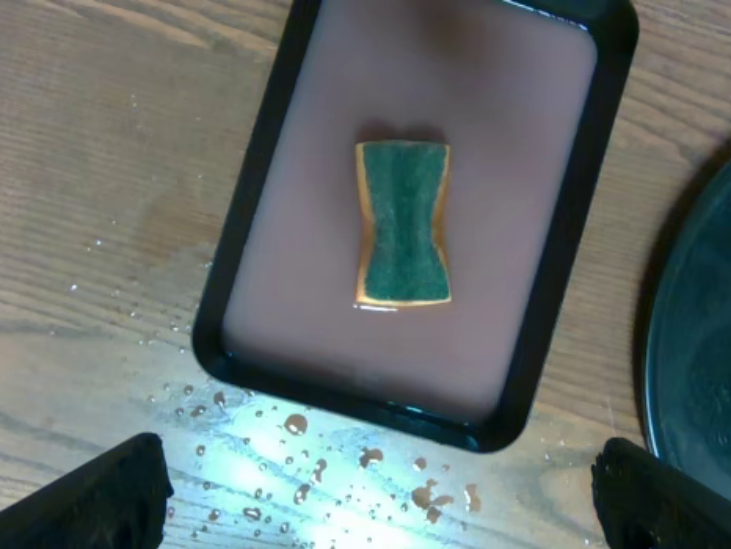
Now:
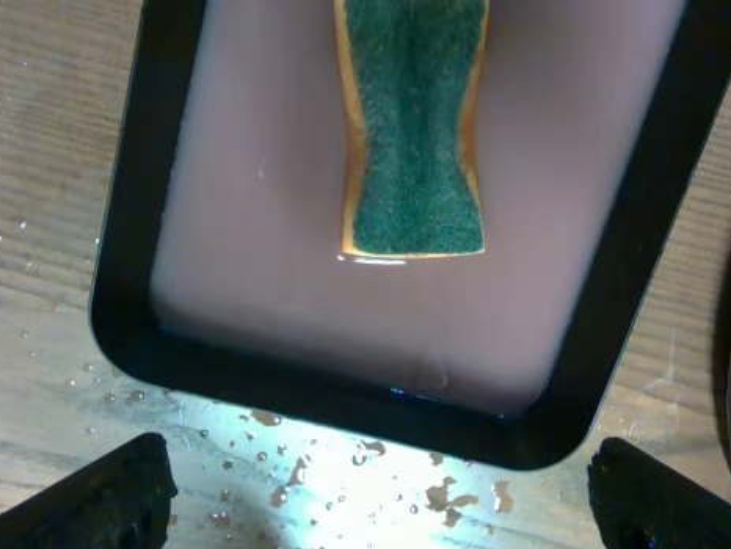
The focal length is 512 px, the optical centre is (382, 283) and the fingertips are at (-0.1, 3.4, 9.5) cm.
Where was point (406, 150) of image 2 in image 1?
[399, 234]
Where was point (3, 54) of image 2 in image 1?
[141, 173]
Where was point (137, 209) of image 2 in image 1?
[223, 269]
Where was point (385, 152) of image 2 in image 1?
[386, 235]
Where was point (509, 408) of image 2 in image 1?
[473, 418]
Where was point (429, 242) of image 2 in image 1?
[414, 293]
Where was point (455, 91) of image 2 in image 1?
[429, 199]
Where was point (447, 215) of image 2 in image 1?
[426, 275]
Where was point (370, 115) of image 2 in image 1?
[377, 212]
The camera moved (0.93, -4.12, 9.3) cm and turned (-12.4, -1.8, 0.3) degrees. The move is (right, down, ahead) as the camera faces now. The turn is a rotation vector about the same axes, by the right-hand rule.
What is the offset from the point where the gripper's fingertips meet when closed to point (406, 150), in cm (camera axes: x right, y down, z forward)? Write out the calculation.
In image 1: (399, 234)
Lens distortion: small
Corrected for the turn = (399, 234) rotated by (12.4, 1.8, -0.3) degrees = (416, 118)
Shift in y = 118 - 150 = -32 px
Pixels from centre = 118 - 283 = -165 px
Depth = (focal length × move down - pixels from centre × move ahead) / shift = (512 × (-4.12) - (-165) × 9.3) / (-32) = (-2109.44 - (-1534.5)) / (-32) = -574.94 / (-32) = 18.0 cm
Right of the camera = (x - centre x) × depth / focal length = (406 - 382) × 18.0 / 512 = 0.8 cm
Down from the camera = (y - centre y) × depth / focal length = (150 - 283) × 18.0 / 512 = -4.7 cm
From the fingertips = (right, down, depth) - fingertips = (0.8, -4.7, 18.0) - (-0.1, 3.4, 9.5) = (0.9, -8.1, 8.5) cm
Would closing now pinch that exact spot? no
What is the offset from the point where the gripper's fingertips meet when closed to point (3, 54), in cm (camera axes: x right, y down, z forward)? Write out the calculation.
In image 1: (141, 173)
Lens distortion: small
Corrected for the turn = (141, 173) rotated by (12.4, 1.8, -0.3) degrees = (143, 53)
Shift in x = 143 - 3 = 140 px
Pixels from centre = 143 - 382 = -239 px
Depth = (focal length × move right - pixels from centre × move ahead) / shift = (512 × 0.93 - (-239) × 9.3) / 140 = (476.16 - (-2222.7)) / 140 = 2698.86 / 140 = 19.3 cm
Right of the camera ≈ -14.5 cm
Down from the camera ≈ -8.8 cm
From the fingertips = (right, down, depth) - fingertips = (-14.5, -8.8, 19.3) - (-0.1, 3.4, 9.5) = (-14.4, -12.2, 9.8) cm
Would closing now pinch that exact spot? no
